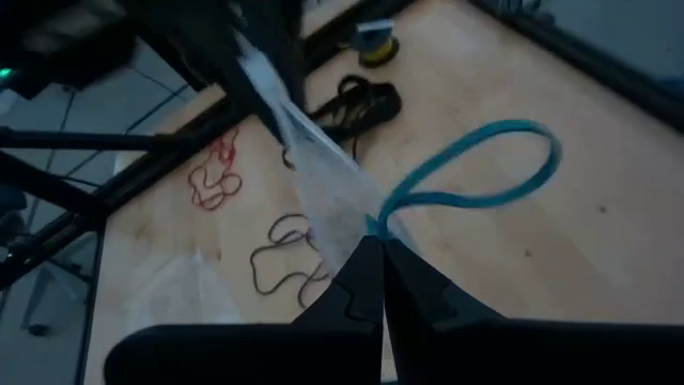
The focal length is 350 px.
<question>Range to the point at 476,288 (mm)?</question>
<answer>It's roughly 306 mm from the lens.</answer>
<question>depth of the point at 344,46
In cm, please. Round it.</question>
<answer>Estimated at 59 cm.</answer>
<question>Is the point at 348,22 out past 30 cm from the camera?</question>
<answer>yep</answer>
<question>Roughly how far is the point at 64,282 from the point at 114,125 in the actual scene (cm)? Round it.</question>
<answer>Approximately 145 cm.</answer>
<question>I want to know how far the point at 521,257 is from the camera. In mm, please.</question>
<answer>Approximately 302 mm.</answer>
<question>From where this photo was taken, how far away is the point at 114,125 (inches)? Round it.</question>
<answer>Somewhere near 105 in.</answer>
